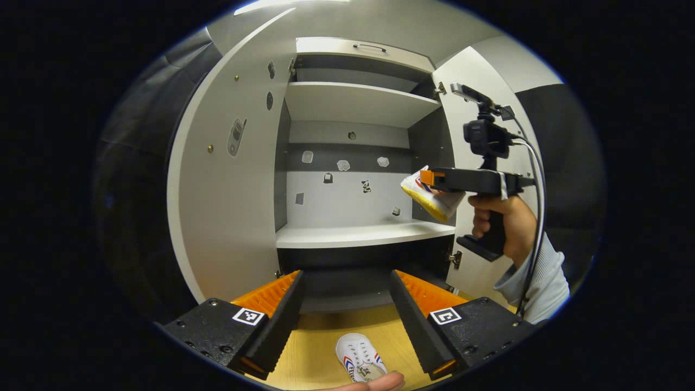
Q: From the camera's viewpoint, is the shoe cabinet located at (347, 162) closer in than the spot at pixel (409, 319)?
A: nope
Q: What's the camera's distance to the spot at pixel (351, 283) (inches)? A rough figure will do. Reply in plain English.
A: Looking through the camera, the spot at pixel (351, 283) is about 18 inches away.
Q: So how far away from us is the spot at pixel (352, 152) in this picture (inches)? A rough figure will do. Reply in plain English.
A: The spot at pixel (352, 152) appears at a camera distance of 26 inches.
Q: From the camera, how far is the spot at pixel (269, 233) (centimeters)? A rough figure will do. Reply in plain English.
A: The estimated depth of the spot at pixel (269, 233) from the camera is 30 centimeters.
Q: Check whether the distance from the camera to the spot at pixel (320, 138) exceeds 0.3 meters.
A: yep
